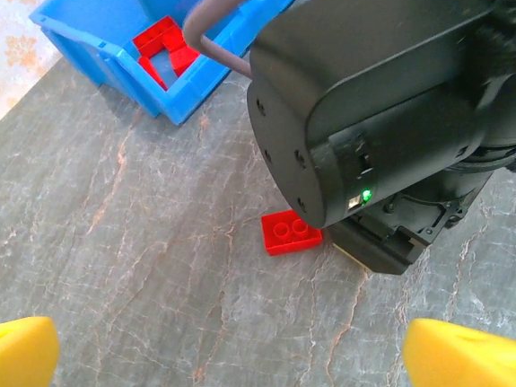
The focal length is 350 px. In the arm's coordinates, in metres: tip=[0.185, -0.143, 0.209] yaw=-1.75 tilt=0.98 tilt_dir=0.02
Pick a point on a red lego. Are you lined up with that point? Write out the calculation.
Red lego: pixel (287, 233)
Where the gripper would land, going straight down: (309, 372)
Offset right in the picture ≈ -0.004 m
Offset up in the picture ≈ 0.106 m
Picture right, in the arm's axes = (cos(yaw), sin(yaw)) = (cos(-1.75), sin(-1.75)) = (-0.178, -0.984)
Picture up, in the arm's axes = (-sin(yaw), cos(yaw)) = (0.984, -0.178)
Move = offset right × picture right + offset up × picture up = -0.004 × (-0.178, -0.984) + 0.106 × (0.984, -0.178) = (0.105, -0.015) m
New position = tip + move = (0.185, -0.143) + (0.105, -0.015) = (0.290, -0.158) m
Distance to move = √(0.105² + (-0.015)²) = 0.106 m
Lined up (within 0.02 m)? 0.106 ≥ 0.02, so no
